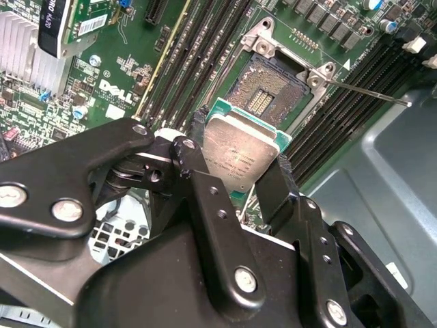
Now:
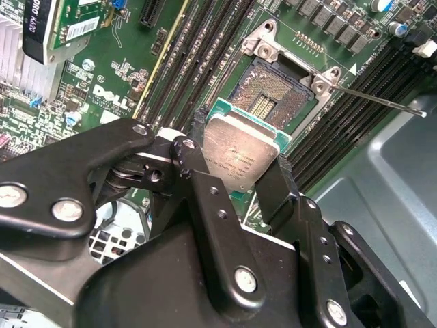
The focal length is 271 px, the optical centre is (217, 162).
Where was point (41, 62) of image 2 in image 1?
[55, 56]
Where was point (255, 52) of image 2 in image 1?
[254, 48]
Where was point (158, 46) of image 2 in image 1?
[162, 42]
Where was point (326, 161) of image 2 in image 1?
[321, 154]
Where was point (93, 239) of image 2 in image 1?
[98, 230]
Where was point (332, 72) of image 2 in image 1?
[327, 68]
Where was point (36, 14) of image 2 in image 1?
[52, 11]
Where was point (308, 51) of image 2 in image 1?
[304, 47]
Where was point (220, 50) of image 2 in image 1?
[221, 47]
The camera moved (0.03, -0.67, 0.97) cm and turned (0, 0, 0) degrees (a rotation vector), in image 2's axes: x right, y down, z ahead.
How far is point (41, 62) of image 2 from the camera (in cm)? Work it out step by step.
In image 1: (55, 56)
Lens distortion: small
Without the rotation = (55, 56) rotated by (0, 0, 0) degrees = (55, 56)
Parallax in x = 55 - 41 = 14 px
Pixels from centre = 55 - 217 = -162 px
Depth = (focal length × move right - pixels from centre × move ahead) / parallax = (271 × 0.03 - (-162) × 0.97) / 14 = (8.13 - (-157.14)) / 14 = 165.27 / 14 = 11.8 cm
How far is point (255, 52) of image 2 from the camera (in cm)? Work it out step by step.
In image 1: (254, 48)
Lens distortion: small
Without the rotation = (254, 48) rotated by (0, 0, 0) degrees = (254, 48)
Parallax in y = 48 - 52 = -4 px, too small to triangulate
Estimated depth ≈ 17.5 cm
